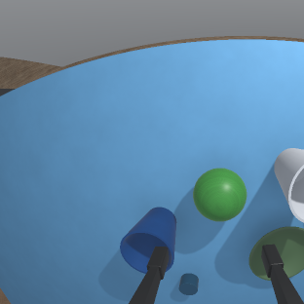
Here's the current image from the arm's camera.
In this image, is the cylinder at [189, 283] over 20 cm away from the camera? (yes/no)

Yes.

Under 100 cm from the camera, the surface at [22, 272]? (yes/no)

Yes.

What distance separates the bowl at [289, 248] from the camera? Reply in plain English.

Somewhere near 28.8 cm.

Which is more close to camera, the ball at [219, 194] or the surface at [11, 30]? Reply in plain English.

It looks like the ball at [219, 194] is nearer.

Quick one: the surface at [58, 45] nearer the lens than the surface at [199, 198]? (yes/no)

No.

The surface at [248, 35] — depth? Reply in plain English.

Looks like 92.8 cm.

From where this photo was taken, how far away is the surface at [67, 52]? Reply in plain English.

Approximately 102.8 cm.

